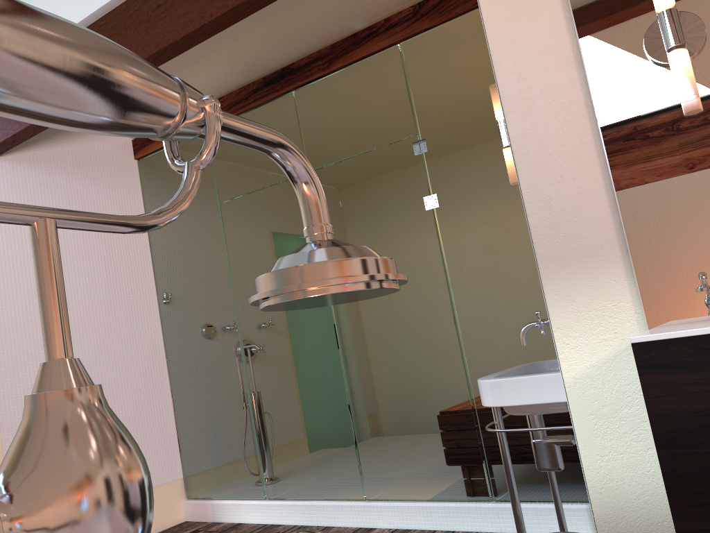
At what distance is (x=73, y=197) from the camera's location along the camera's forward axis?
367 cm

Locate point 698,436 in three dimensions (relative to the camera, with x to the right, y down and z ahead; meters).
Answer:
(0.62, 0.26, 1.11)

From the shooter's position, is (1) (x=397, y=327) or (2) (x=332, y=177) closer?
(1) (x=397, y=327)

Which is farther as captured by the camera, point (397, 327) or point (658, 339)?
point (397, 327)

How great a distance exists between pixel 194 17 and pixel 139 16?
0.34 meters

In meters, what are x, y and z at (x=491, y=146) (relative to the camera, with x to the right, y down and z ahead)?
(0.62, -0.66, 2.80)

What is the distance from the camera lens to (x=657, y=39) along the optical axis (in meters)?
1.47

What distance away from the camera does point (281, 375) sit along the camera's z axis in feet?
11.4

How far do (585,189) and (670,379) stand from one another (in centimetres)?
61

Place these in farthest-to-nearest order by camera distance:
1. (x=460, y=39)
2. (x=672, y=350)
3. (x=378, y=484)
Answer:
(x=378, y=484)
(x=460, y=39)
(x=672, y=350)

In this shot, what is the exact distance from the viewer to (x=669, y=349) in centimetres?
113

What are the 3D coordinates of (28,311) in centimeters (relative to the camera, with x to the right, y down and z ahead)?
(-175, 11, 329)

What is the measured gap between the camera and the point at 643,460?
4.95ft

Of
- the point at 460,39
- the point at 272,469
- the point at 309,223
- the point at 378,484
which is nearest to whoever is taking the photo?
the point at 309,223

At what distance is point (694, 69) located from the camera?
4.73 ft

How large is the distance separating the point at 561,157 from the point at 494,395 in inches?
28.6

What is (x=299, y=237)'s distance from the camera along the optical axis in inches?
133

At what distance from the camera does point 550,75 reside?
5.37 feet

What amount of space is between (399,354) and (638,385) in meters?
1.62

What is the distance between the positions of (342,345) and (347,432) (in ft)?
1.51

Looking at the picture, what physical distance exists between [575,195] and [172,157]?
1.51m

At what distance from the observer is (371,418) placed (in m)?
3.15

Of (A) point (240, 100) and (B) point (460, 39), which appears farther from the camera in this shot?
(A) point (240, 100)
